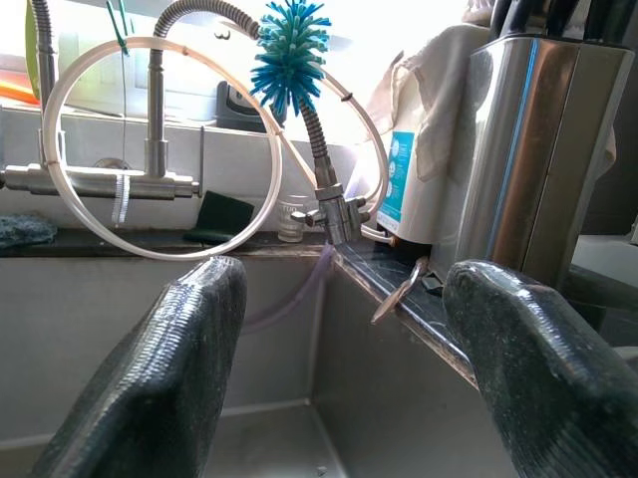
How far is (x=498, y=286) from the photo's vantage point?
0.08 metres

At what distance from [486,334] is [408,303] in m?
0.29

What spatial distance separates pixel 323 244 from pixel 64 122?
1.032ft

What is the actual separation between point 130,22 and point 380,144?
0.27 m

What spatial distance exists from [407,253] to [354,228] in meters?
0.14

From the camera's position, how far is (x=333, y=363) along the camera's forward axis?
1.558ft

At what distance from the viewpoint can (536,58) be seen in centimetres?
31.6

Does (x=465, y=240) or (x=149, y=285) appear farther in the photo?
(x=149, y=285)

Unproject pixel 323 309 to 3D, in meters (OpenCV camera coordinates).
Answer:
(0.003, 0.087, 0.505)

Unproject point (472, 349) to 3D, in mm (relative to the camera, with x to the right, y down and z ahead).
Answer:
(34, 25, 90)

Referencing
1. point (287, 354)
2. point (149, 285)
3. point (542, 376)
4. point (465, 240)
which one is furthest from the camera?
point (287, 354)

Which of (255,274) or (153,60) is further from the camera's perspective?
(255,274)

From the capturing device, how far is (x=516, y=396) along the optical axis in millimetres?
71

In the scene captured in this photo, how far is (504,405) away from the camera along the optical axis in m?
0.07

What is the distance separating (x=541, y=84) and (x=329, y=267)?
29.0 centimetres

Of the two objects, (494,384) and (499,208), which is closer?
(494,384)

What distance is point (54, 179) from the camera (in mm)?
373

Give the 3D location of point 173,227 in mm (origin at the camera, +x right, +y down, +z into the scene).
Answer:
(-173, -15, 469)

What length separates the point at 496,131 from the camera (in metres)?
0.34

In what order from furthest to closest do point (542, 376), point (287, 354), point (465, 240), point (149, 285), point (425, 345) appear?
point (287, 354)
point (149, 285)
point (465, 240)
point (425, 345)
point (542, 376)

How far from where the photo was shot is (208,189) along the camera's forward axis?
18.52 inches

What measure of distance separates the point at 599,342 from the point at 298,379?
1.669ft

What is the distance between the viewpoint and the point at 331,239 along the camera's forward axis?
357 mm
